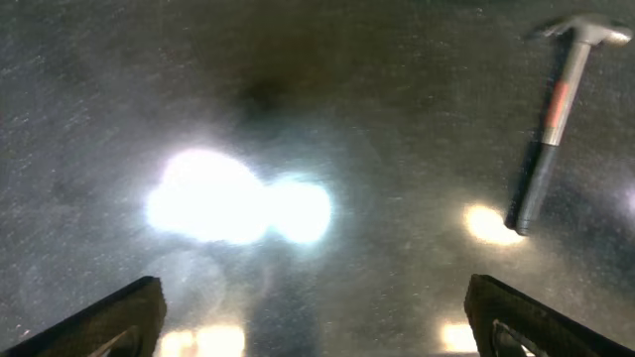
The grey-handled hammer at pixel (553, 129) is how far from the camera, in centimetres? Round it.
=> Approximately 27 centimetres.
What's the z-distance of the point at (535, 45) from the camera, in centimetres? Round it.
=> It's 25 centimetres away.
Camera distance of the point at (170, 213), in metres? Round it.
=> It's roughly 0.24 metres from the lens.
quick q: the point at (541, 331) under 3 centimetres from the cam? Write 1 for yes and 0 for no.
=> 0
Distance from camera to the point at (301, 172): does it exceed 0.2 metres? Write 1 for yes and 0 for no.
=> 1
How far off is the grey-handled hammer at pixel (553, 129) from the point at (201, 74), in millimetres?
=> Estimated: 281 millimetres.
